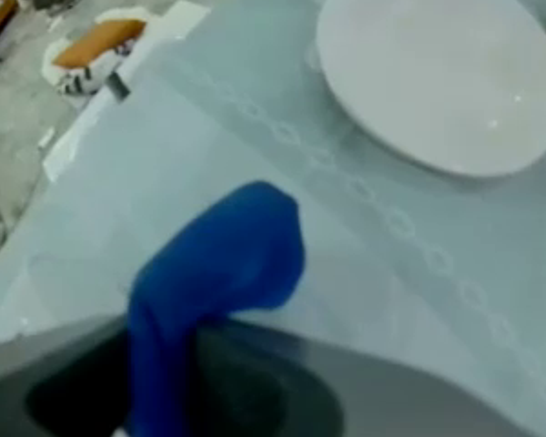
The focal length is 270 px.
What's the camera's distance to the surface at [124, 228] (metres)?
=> roughly 0.173m
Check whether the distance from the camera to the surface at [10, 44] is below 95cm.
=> nope
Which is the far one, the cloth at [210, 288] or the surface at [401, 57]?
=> the surface at [401, 57]
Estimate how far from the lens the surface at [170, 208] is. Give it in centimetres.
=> roughly 17.1cm
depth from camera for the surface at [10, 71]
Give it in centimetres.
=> roughly 190.8cm
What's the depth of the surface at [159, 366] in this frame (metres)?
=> roughly 0.085m
